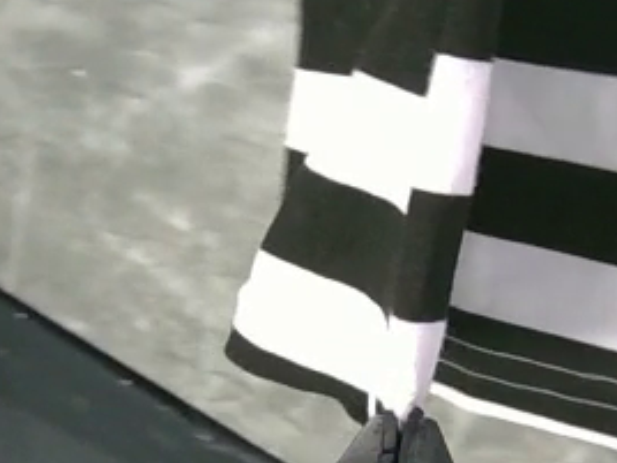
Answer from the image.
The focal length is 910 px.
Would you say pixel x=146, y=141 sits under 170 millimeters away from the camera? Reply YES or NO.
NO.
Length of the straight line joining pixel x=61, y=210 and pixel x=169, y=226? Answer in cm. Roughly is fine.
They're about 4 centimeters apart.
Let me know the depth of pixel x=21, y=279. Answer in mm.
I'd estimate 306 millimeters.
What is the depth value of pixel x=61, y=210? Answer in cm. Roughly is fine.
Close to 29 centimeters.
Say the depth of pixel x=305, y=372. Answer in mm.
It's 238 millimeters away.
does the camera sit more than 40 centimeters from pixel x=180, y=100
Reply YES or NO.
NO.
